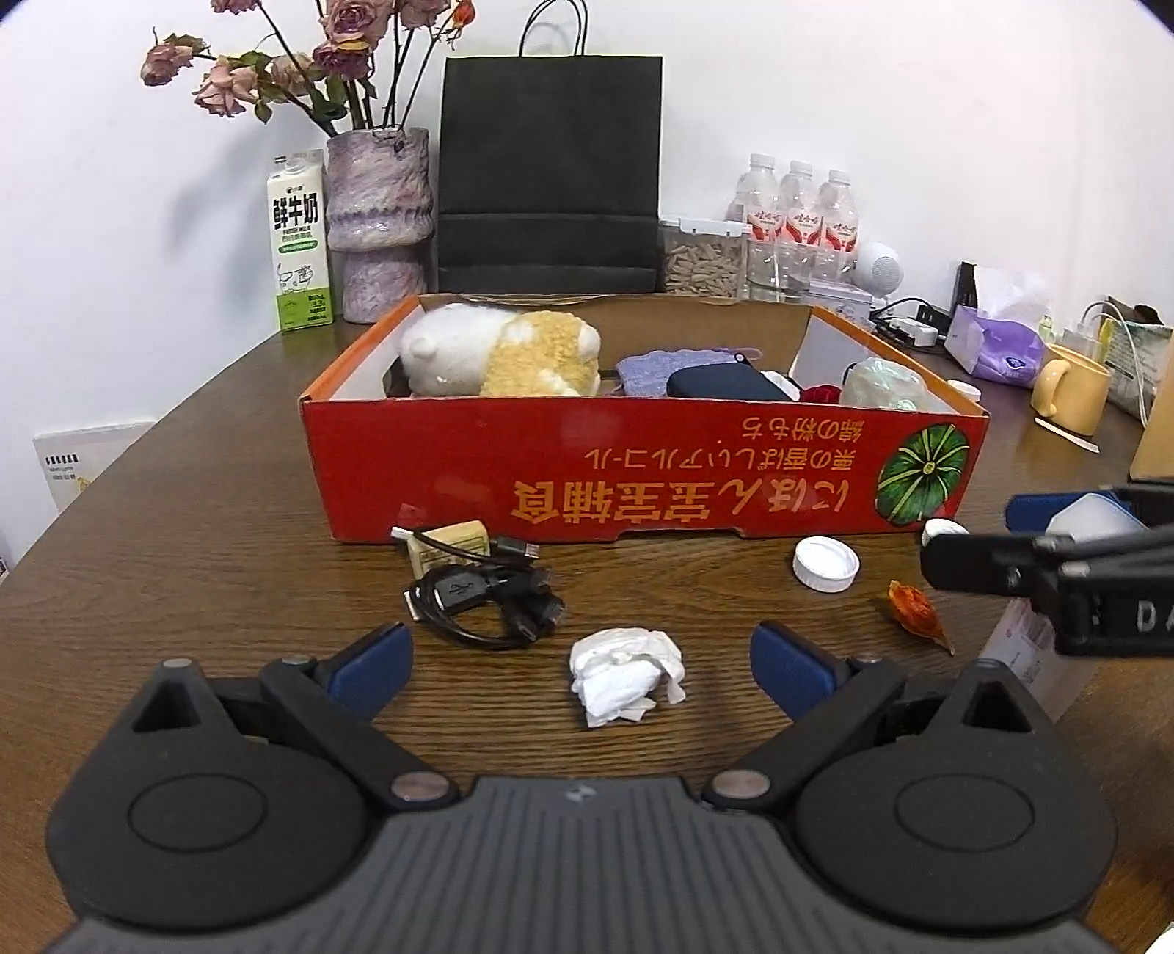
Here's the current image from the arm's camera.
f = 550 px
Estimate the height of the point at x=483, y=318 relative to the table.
7.5 centimeters

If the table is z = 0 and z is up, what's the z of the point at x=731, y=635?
0.0 centimeters

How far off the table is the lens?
14.9 centimeters

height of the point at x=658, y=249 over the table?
8.3 centimeters

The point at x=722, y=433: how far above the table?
5.8 centimeters

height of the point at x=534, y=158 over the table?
19.0 centimeters

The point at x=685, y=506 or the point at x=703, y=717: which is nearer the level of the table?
The point at x=703, y=717

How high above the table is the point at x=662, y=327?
4.4 centimeters

